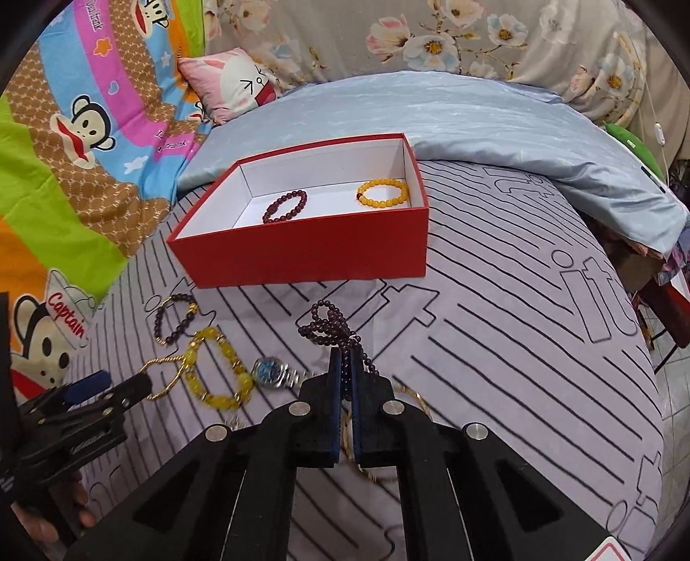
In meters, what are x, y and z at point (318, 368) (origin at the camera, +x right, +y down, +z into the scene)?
(-0.018, 0.060, 0.177)

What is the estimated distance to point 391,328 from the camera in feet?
0.615

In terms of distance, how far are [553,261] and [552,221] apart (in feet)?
0.243

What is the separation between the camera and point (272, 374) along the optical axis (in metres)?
0.173

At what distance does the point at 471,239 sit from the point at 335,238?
0.442 feet

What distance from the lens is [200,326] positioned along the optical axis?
0.219m

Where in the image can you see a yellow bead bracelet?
[383,194]

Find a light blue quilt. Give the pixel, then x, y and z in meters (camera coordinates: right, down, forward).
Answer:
(474, 120), at (0.253, -0.317, 0.413)

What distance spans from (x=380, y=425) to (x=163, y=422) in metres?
0.196

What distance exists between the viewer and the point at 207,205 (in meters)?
0.270

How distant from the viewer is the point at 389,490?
11.5cm

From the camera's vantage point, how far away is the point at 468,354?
16.2 cm

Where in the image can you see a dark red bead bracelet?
(285,206)

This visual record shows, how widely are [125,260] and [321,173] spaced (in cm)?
39.2

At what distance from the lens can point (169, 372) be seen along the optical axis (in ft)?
0.625

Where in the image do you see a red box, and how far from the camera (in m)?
[310, 255], 0.205 m

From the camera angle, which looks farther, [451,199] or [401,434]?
[451,199]

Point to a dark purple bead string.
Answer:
[330, 327]

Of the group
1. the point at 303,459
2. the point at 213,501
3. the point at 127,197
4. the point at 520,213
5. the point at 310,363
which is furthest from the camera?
the point at 127,197

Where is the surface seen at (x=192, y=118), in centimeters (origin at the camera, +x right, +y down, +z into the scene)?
(-47.2, -50.8, 61.8)

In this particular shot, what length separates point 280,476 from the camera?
1.95 inches

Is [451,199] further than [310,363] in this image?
Yes
